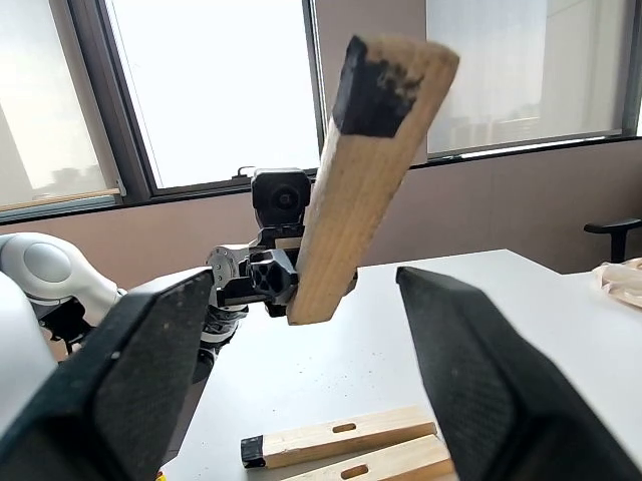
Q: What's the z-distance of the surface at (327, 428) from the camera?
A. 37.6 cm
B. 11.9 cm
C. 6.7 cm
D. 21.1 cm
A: A. 37.6 cm
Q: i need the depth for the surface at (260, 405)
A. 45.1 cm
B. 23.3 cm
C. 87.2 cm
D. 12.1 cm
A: A. 45.1 cm
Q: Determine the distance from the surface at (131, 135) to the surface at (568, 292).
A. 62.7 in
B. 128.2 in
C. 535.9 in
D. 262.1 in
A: A. 62.7 in
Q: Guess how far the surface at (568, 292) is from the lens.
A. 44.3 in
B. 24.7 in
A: B. 24.7 in
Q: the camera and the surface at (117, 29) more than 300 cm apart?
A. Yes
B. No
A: B. No
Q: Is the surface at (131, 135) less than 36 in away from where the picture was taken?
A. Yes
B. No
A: B. No
